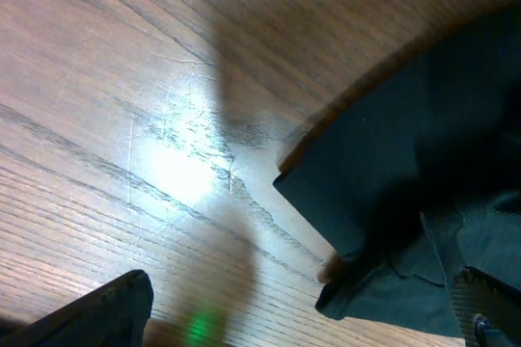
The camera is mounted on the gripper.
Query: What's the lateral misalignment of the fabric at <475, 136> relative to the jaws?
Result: Looks like 9.2 cm right.
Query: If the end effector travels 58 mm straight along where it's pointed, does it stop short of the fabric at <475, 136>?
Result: yes
